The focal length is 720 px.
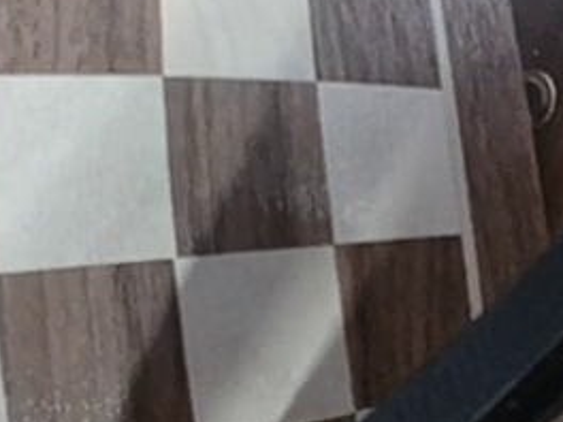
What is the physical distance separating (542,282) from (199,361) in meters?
0.058

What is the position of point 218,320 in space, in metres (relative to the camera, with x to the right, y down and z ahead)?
(-0.011, 0.018, 0.117)

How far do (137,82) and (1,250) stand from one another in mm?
35

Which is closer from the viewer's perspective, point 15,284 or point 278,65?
point 15,284

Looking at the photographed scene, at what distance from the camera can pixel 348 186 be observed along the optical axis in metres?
0.133

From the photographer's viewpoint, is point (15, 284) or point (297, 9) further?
point (297, 9)

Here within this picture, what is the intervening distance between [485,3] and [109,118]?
0.090m

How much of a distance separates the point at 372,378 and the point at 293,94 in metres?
0.054

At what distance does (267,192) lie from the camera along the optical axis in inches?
4.92

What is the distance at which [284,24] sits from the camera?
0.432 feet

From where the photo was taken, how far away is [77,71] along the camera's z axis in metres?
0.114

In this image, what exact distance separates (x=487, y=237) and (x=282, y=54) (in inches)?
2.24

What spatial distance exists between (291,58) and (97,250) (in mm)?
50

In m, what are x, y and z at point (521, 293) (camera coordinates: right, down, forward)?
(0.029, 0.010, 0.082)

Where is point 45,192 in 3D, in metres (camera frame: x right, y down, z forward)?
(-0.037, -0.003, 0.109)

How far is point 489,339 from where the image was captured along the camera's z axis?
8.2cm

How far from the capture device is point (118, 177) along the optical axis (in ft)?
0.374

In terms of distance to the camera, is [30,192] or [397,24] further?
[397,24]

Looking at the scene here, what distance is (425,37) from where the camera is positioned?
146 millimetres

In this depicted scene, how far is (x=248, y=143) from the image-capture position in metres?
0.125

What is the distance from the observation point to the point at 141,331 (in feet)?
0.366
